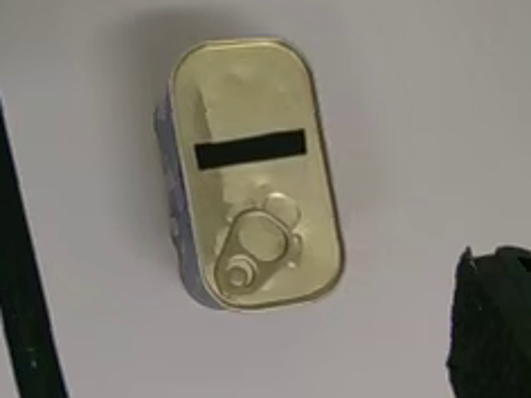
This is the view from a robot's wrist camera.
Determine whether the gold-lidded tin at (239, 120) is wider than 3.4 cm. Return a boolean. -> true
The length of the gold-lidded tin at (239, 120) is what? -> The length of the gold-lidded tin at (239, 120) is about 9.9 cm.
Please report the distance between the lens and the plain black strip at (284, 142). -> The plain black strip at (284, 142) is at a depth of 33.1 cm.
